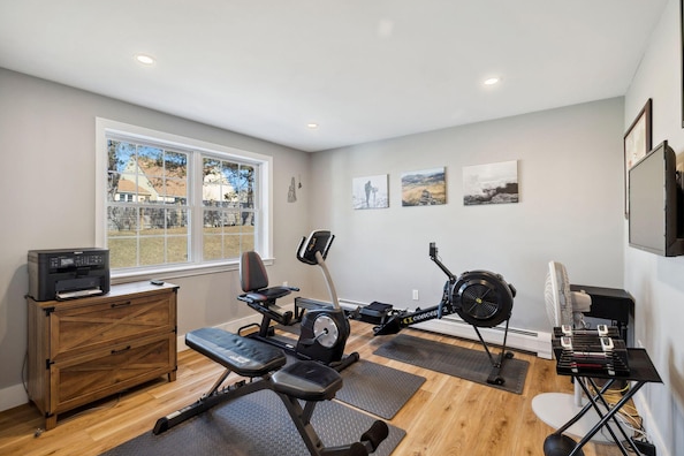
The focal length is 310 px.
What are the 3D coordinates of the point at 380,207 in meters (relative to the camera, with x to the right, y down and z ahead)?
(0.55, -0.28, 4.41)

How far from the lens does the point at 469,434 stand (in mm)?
2008

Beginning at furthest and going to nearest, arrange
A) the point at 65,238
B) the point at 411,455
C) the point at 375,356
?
1. the point at 375,356
2. the point at 65,238
3. the point at 411,455

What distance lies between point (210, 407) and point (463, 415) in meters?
1.81

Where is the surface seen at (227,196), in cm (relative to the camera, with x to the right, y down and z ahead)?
(-149, -41, 407)

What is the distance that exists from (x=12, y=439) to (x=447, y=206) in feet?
13.9

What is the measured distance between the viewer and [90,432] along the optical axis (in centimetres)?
203

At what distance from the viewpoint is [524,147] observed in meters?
3.41

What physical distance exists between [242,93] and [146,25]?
1.00 meters

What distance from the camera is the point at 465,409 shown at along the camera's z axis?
2.29m

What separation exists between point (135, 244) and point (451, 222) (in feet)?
11.6

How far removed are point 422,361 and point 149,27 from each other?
3.44 meters

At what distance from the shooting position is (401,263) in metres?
4.24

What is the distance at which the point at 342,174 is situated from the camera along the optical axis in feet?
15.7

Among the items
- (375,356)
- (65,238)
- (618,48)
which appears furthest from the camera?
(375,356)

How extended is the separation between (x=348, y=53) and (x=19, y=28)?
2.01m

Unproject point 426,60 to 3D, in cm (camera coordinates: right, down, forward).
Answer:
(62, -123, 231)

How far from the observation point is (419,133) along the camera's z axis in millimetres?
4079

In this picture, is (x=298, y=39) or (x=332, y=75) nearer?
(x=298, y=39)

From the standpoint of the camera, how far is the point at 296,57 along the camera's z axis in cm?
226

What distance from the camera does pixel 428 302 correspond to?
13.1 ft

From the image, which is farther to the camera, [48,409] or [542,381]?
[542,381]
